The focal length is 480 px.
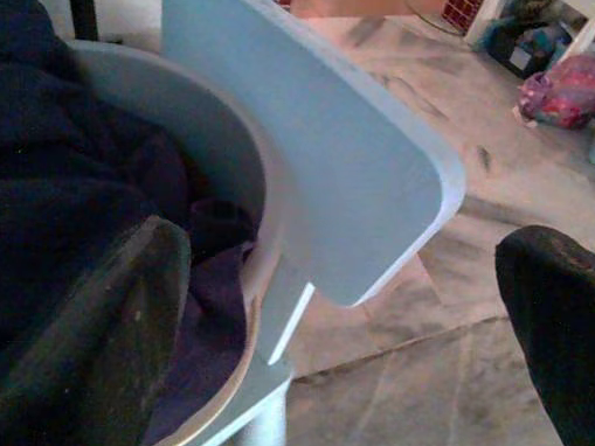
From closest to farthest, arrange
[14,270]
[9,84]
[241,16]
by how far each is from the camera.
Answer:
[14,270], [9,84], [241,16]

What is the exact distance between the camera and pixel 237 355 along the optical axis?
242 mm

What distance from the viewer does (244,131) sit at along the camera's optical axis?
39.5 cm

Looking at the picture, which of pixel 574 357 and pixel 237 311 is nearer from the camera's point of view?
pixel 574 357

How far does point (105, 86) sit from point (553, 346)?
453 millimetres

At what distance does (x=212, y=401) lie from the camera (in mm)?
234

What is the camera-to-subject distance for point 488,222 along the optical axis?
126.7 centimetres

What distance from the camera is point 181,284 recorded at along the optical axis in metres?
0.097

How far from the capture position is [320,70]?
0.374 m

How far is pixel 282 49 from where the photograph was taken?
39.8 cm

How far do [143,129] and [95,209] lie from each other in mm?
117

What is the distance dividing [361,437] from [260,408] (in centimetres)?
35.1

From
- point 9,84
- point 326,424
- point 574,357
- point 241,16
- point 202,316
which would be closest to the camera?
point 574,357

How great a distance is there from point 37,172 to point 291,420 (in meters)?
0.667

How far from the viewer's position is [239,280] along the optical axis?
254mm

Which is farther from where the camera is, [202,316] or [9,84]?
[9,84]

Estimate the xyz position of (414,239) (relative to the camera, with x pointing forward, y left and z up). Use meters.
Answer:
(0.354, -0.089, -0.013)

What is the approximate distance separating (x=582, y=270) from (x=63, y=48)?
434mm

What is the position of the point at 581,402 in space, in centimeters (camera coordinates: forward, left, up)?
(7.4, -4.6, -2.9)

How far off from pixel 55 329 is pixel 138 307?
14 mm

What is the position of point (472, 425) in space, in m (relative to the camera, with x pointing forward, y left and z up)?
(0.904, -0.339, -0.392)

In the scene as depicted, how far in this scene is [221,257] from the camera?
27.3 centimetres

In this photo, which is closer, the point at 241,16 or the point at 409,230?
the point at 409,230
